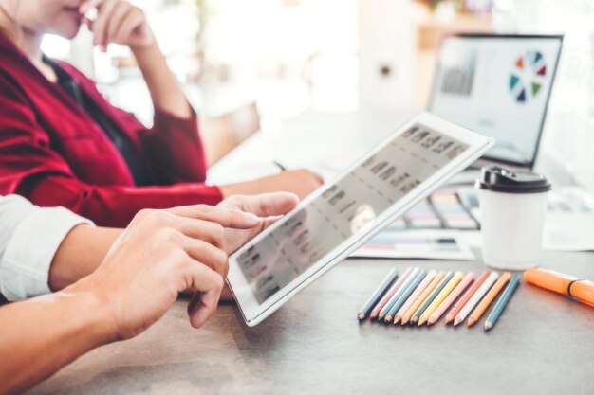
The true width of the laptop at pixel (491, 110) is 29.8 cm.
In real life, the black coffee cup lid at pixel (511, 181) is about 7.4 cm long.
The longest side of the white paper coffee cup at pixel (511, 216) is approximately 9.9 cm.
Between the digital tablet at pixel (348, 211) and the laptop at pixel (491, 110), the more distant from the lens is the laptop.
